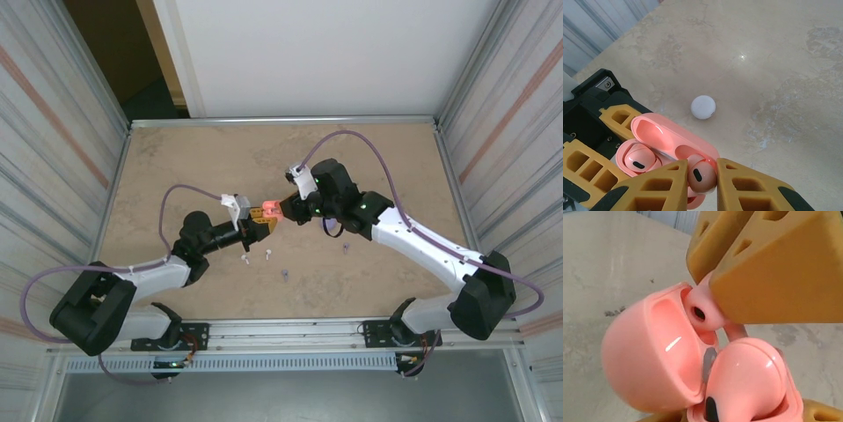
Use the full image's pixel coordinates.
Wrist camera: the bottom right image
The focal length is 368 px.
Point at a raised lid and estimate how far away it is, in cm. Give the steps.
Pixel: (650, 351)
Edges: (634, 303), (683, 408)
Size in pixels = sqrt((683 - 634)^2 + (408 - 303)^2) = 116 px
True size ≈ 2.0 cm
Depth = focal length * true size / size in pixels = 368 * 2.0 / 116 = 6.3 cm
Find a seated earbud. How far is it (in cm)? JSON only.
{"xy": [744, 380], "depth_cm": 6.5}
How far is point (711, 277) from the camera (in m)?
0.10
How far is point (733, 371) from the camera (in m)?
0.07
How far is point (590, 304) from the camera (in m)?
0.45
